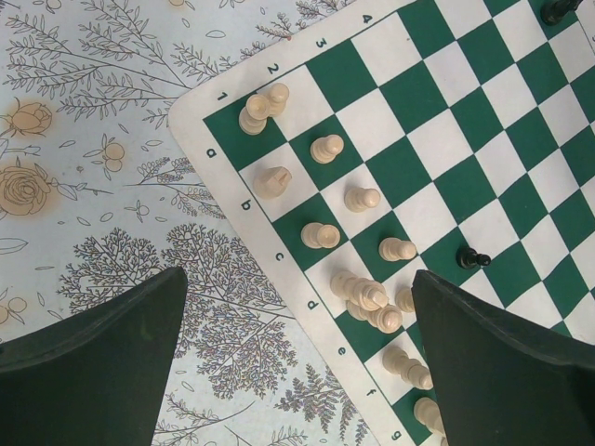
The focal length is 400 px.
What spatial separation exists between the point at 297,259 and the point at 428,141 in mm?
122

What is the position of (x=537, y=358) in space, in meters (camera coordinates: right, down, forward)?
(0.043, 0.024, 0.070)

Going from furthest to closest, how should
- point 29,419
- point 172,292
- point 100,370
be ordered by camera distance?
1. point 172,292
2. point 100,370
3. point 29,419

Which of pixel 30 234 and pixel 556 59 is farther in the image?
pixel 556 59

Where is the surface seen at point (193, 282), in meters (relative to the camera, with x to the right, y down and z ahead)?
(-0.061, 0.036, 0.238)

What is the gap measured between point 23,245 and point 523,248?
0.326m

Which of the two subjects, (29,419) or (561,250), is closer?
(29,419)

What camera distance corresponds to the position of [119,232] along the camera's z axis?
0.228 m

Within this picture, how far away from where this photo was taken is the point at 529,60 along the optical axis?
0.297m

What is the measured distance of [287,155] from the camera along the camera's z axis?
9.89 inches

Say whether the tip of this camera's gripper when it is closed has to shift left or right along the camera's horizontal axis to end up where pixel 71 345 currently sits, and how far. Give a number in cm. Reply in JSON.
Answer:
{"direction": "left", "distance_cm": 4.6}

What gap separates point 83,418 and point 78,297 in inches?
6.37

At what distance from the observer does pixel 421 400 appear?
10.59 inches

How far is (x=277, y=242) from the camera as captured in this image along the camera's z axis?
249 mm

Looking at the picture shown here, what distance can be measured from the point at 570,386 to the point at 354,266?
0.656ft

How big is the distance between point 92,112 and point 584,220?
35.7 centimetres

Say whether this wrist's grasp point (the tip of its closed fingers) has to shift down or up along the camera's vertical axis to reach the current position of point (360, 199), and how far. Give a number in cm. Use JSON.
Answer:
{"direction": "up", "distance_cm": 3.5}

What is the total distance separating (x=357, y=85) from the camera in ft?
0.863

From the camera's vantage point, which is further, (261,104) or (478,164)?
(478,164)

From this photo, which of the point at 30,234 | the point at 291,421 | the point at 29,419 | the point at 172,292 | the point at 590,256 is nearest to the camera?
the point at 29,419

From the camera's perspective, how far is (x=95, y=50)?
8.92 inches

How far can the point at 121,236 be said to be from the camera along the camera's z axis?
228 mm

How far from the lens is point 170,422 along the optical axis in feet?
0.765

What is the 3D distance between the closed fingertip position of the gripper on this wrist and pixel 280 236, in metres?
0.102

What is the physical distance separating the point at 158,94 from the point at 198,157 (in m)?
0.043

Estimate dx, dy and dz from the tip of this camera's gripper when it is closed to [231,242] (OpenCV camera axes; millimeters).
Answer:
(-41, -8, 94)

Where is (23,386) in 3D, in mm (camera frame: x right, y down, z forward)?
(-43, 26, 63)
